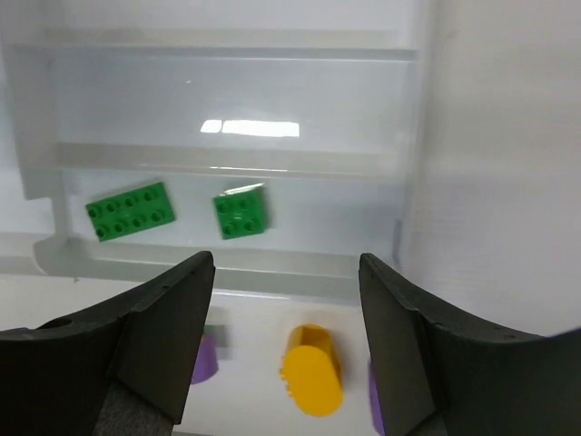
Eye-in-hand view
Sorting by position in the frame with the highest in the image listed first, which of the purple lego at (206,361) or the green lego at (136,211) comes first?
The green lego
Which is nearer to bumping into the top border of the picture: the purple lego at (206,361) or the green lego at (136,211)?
The green lego
